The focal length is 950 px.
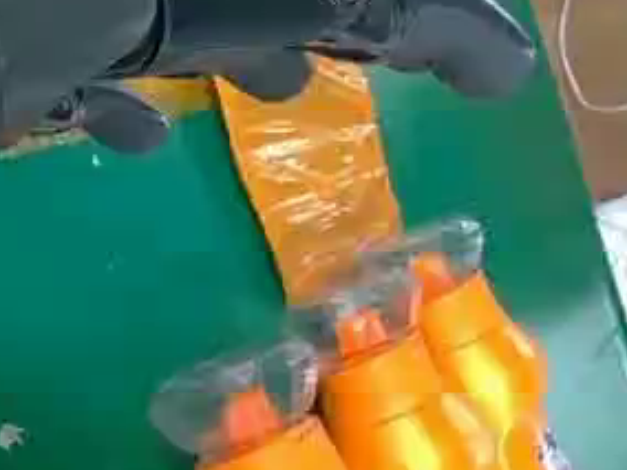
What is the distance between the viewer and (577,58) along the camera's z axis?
78.5 centimetres

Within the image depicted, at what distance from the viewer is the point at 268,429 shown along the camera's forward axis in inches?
12.79

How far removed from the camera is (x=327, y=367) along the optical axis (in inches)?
15.54

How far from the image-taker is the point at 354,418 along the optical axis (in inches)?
15.18

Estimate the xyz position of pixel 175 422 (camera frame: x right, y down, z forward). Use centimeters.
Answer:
(-4.7, 6.5, 32.2)

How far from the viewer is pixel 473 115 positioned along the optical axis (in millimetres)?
673

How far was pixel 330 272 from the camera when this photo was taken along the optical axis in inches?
18.11

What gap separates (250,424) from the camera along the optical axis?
12.65 inches

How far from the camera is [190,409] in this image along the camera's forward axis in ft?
1.052

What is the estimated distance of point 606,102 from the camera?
77.9 cm
